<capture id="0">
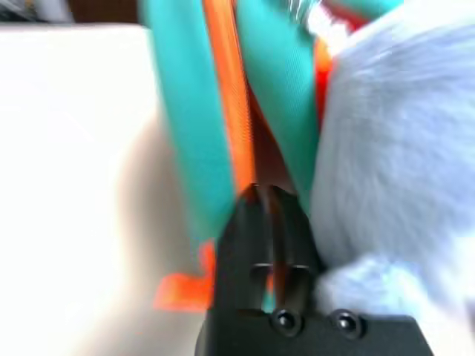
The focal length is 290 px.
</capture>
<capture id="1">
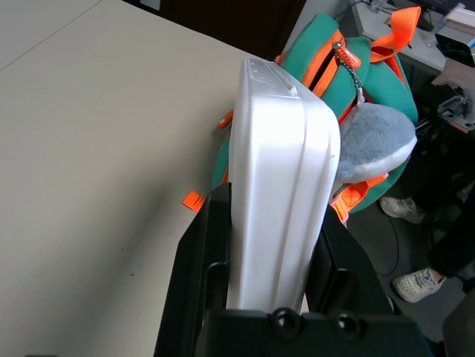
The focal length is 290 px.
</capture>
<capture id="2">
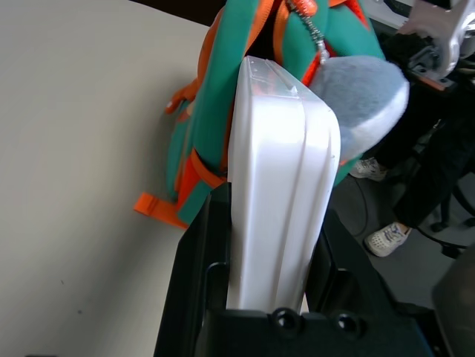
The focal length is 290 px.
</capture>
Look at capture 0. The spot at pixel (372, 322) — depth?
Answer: Roughly 0.061 metres.
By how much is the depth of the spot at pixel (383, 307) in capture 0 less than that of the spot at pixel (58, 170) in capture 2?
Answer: 0.277 metres.
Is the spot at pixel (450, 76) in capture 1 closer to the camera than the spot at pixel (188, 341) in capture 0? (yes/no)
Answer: No.
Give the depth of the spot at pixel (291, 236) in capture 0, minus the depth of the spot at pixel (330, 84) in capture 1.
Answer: -0.181 metres.
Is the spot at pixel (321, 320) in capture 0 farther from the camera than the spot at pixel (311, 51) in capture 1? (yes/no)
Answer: No.
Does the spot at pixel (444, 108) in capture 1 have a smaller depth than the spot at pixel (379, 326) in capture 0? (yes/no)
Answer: No.
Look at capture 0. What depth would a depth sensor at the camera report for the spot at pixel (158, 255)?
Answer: Roughly 0.282 metres.
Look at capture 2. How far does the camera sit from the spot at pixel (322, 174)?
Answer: Roughly 0.083 metres.
